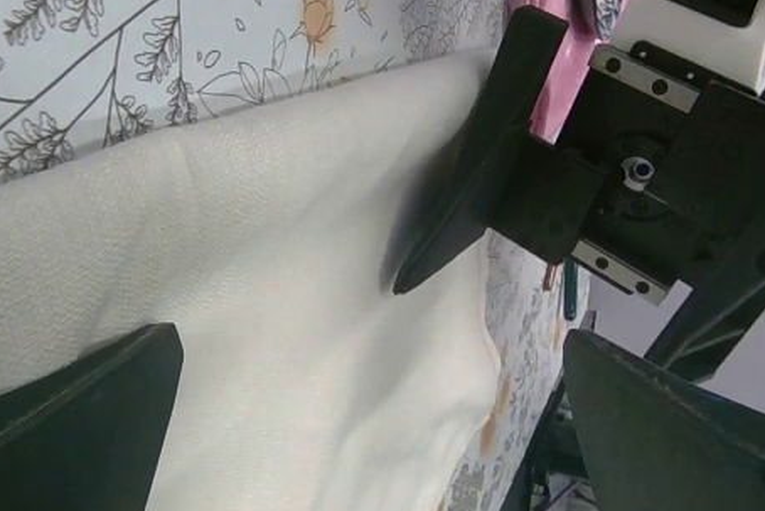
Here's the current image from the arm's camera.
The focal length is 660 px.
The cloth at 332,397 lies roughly 9.3 centimetres from the fingertips.
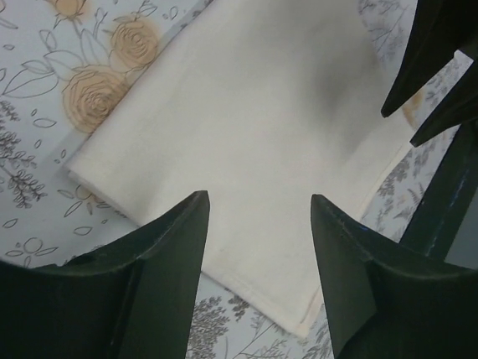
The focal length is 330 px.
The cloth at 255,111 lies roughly 11.8 centimetres from the fingertips.
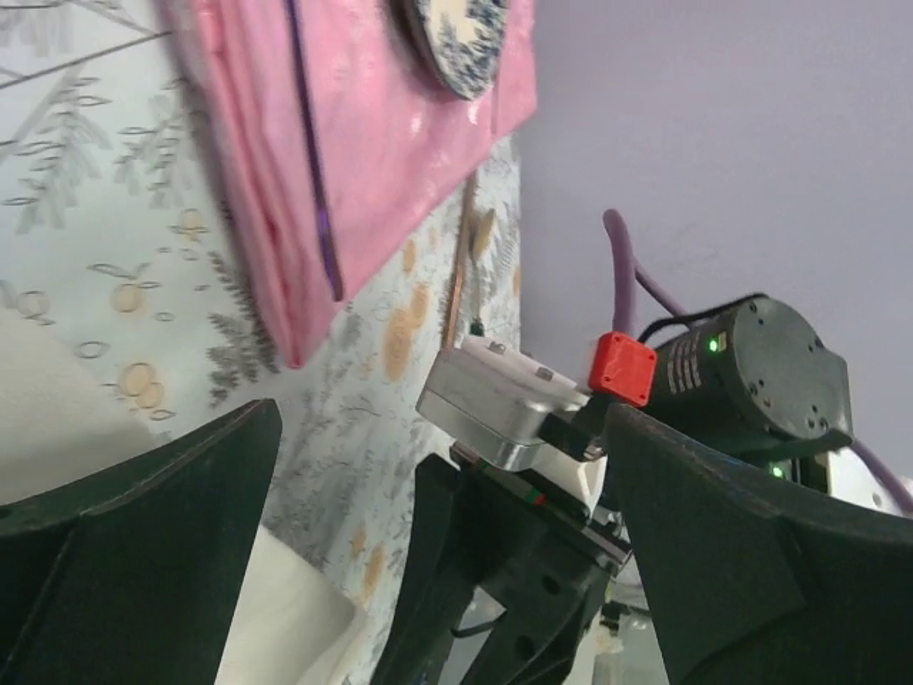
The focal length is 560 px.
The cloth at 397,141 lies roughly 20.3 centimetres from the fingertips.
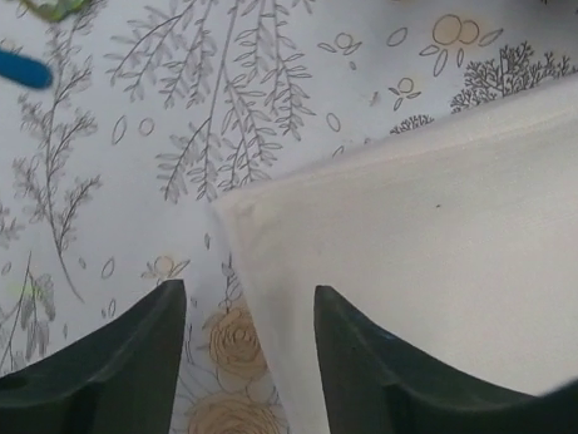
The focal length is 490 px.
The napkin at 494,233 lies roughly 9.9 centimetres from the fingertips.
